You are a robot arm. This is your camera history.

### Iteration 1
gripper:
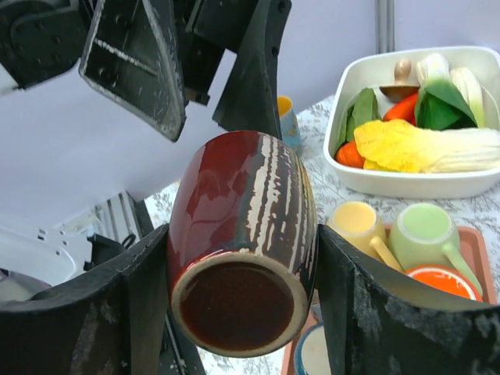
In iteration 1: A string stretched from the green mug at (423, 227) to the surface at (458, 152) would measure 167 mm.
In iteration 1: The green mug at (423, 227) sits 379 mm from the camera.

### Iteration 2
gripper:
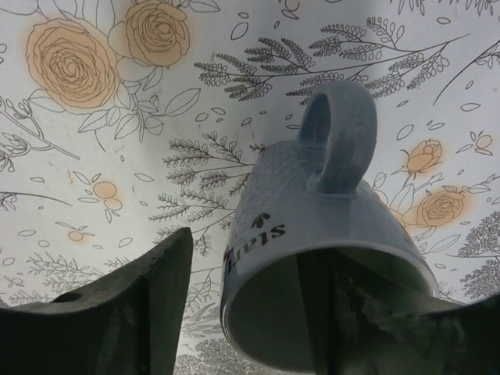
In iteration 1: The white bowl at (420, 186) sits 500 mm from the camera.
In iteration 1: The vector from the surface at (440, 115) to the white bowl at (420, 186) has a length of 139 mm.
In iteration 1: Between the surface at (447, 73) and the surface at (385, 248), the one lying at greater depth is the surface at (447, 73).
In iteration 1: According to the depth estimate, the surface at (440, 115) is 551 mm from the camera.
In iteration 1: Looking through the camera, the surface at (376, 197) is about 568 mm away.
